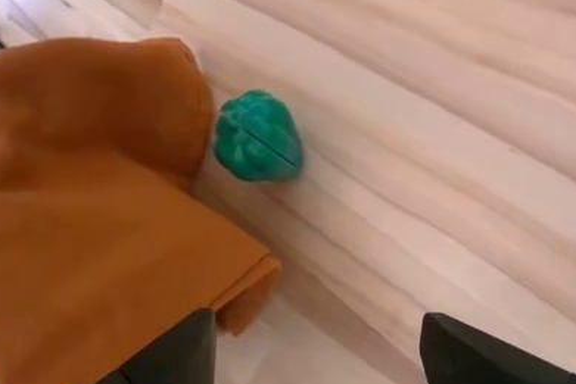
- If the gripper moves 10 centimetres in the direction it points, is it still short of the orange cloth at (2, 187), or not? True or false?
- false
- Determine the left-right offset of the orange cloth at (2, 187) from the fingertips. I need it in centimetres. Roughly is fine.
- left by 11 centimetres
